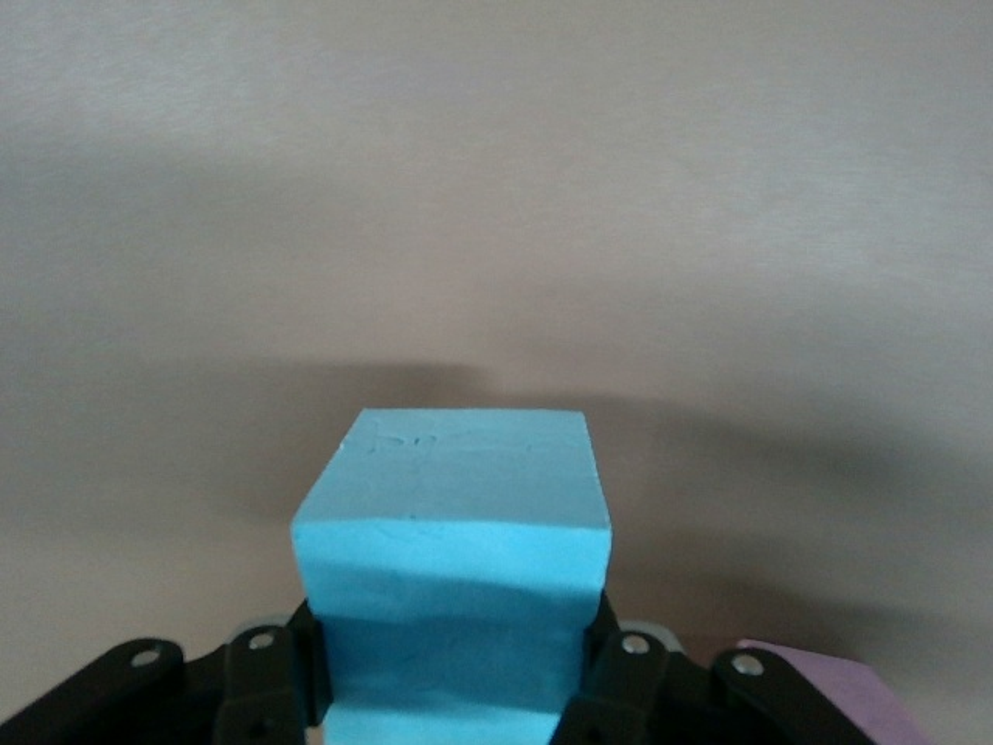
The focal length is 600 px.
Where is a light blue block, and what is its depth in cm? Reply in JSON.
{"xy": [453, 526], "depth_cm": 11.3}
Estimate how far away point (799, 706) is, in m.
0.095
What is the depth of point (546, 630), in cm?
12.1
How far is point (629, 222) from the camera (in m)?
0.214
